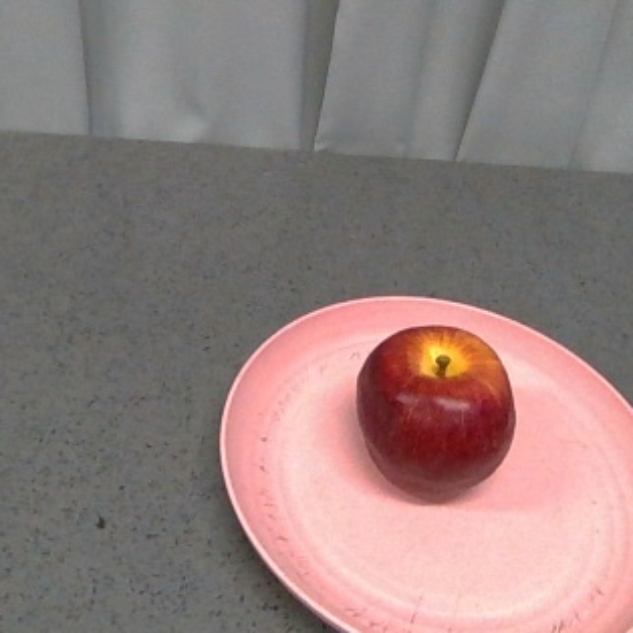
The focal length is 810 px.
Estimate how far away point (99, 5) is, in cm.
66.6
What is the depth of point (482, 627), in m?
0.35
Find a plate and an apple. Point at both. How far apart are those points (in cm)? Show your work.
Plate: at (523, 579), depth: about 37.2 cm
Apple: at (434, 394), depth: about 37.7 cm
Offset across the image: about 9.5 cm
Depth offset = 37.7 - 37.2 = 0.5 cm
Straight-line distance = sqrt(offset across the image^2 + depth offset^2) = sqrt(9.5^2 + 0.5^2) = 9.5 cm
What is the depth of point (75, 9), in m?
0.66
